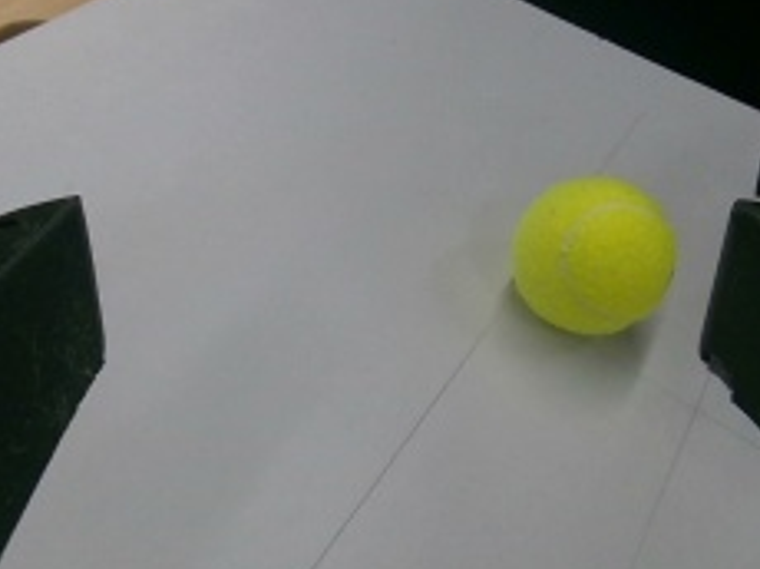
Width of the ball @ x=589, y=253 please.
I'd put it at 63 mm.
